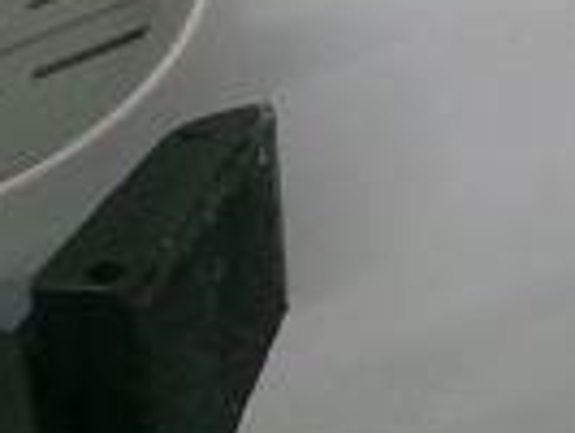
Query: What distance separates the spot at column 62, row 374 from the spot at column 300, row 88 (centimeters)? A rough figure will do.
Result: ~14 cm
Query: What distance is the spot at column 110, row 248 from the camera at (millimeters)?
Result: Roughly 77 mm from the viewpoint.
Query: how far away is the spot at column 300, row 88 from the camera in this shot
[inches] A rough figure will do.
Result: Estimated at 8 in.
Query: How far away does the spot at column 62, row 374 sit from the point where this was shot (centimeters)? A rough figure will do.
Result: 7 cm, roughly.
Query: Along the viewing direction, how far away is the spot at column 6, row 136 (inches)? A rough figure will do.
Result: It's roughly 6 in from the lens.
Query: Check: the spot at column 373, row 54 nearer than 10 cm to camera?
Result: No
